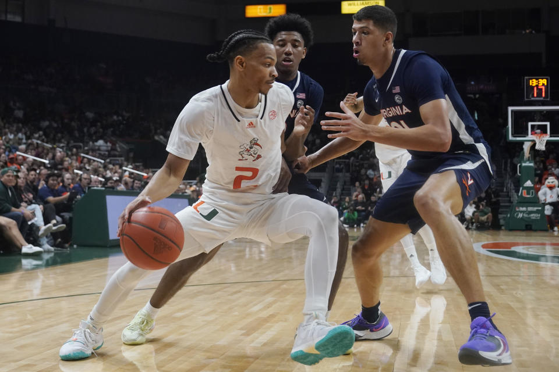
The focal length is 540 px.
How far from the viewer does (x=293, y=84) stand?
13.6 feet

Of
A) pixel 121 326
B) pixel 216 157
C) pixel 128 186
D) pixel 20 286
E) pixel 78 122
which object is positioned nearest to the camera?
pixel 216 157

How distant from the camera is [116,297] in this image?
3.26 metres

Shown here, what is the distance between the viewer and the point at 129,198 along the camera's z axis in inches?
435

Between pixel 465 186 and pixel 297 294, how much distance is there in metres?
2.64

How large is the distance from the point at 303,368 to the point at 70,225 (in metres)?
8.88

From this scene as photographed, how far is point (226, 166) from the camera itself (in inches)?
131

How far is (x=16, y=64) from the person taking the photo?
77.8 ft

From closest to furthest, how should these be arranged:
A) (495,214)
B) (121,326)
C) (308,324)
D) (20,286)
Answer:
(308,324) → (121,326) → (20,286) → (495,214)

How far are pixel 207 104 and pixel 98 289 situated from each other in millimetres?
3293

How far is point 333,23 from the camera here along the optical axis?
82.6ft

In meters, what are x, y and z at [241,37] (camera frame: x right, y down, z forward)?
(-0.22, -0.88, 3.21)

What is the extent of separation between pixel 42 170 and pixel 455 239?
10.5 meters

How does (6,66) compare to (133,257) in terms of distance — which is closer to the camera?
(133,257)

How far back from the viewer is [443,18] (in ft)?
79.7

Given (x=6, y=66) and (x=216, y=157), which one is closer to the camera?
(x=216, y=157)

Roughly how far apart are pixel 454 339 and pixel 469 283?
80cm

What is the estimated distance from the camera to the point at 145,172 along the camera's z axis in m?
18.6

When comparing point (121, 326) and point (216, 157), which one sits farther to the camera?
point (121, 326)

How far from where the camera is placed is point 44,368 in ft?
9.57

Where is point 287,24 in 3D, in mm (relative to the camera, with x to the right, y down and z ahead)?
(65, -1253, 4223)

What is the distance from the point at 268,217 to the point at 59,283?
380 centimetres

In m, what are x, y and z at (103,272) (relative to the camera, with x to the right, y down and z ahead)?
(-2.31, 1.13, 7.13)
